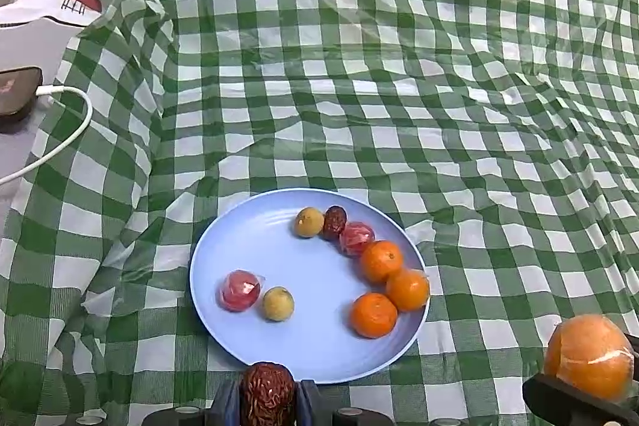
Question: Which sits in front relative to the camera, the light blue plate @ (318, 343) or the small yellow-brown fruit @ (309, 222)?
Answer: The light blue plate

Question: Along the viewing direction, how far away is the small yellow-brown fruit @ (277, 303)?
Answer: Approx. 34.9 centimeters

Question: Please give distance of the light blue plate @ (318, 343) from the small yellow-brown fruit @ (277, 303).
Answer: Approx. 4.5 centimeters

